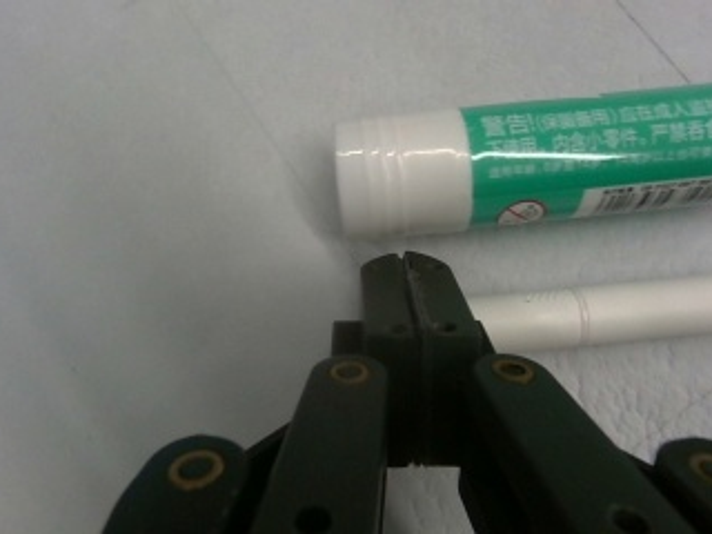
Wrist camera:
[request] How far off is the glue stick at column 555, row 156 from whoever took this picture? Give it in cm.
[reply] Somewhere near 9.1 cm.
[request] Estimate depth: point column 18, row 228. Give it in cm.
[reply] Maybe 12.2 cm.
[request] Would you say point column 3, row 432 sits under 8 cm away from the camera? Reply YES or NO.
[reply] NO
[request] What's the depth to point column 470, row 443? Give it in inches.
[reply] It's roughly 2.9 in from the lens.
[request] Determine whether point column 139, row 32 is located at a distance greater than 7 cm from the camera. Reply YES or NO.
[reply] YES
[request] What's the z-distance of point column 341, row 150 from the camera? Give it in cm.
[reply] Its depth is about 9.5 cm.
